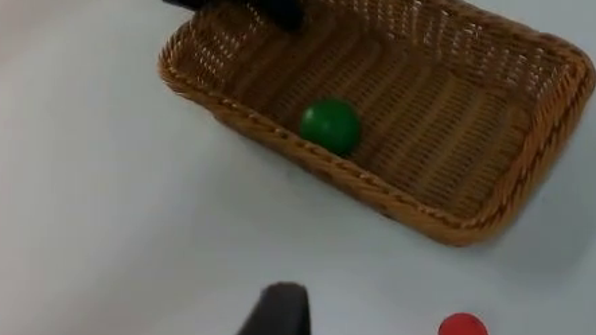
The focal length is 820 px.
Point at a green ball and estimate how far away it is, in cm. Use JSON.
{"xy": [328, 123], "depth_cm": 59.5}
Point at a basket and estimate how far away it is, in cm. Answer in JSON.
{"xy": [467, 97], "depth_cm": 65.4}
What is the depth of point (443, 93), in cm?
65.8
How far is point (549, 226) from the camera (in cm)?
57.9
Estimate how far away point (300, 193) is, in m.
0.61
